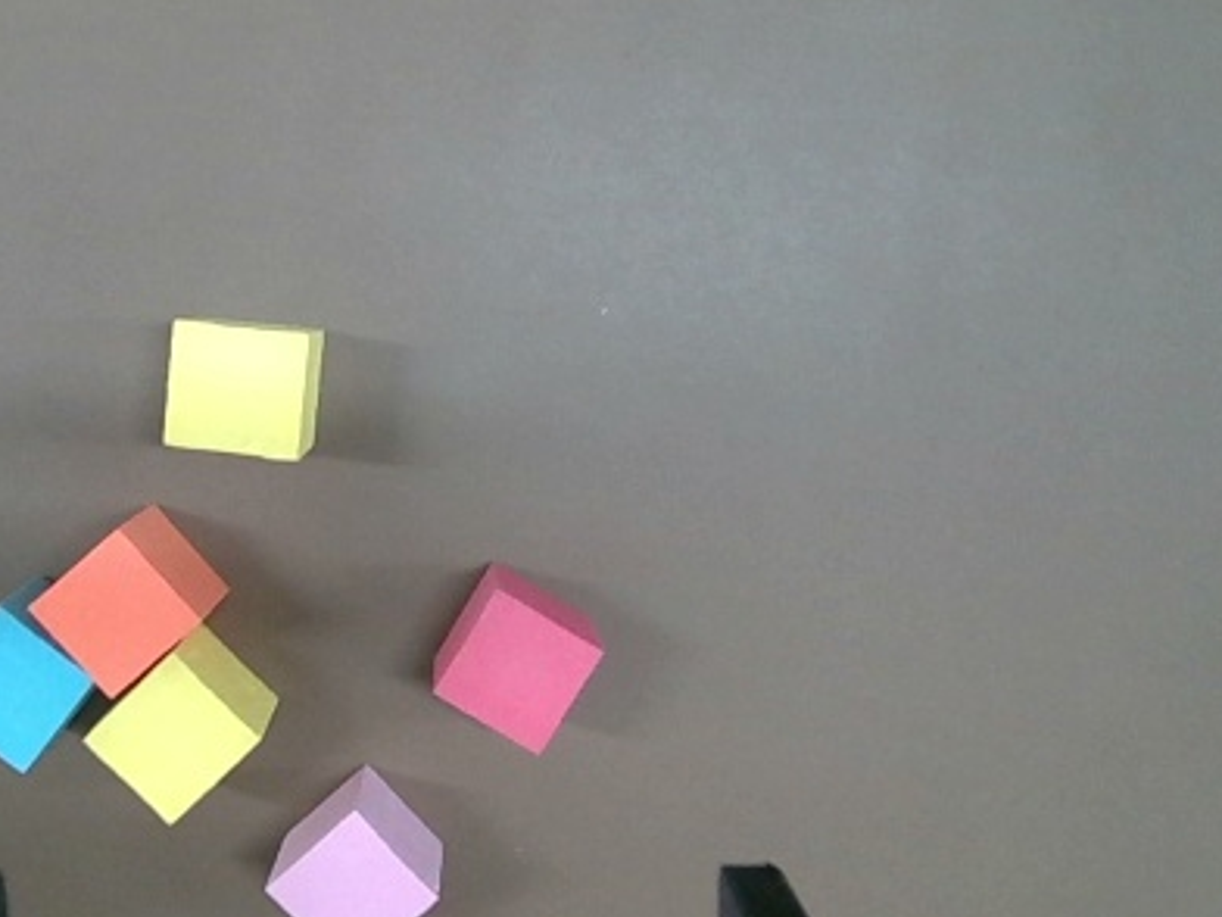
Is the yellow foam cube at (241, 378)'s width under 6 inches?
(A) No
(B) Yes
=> (B) Yes
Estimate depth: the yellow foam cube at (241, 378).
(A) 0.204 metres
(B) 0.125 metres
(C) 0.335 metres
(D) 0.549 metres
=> (D) 0.549 metres
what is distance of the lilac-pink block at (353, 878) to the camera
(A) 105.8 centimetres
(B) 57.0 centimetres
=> (B) 57.0 centimetres
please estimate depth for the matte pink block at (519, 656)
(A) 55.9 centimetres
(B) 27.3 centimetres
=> (A) 55.9 centimetres
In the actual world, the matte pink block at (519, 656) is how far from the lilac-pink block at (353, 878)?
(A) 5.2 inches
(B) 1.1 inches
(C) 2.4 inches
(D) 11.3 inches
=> (A) 5.2 inches
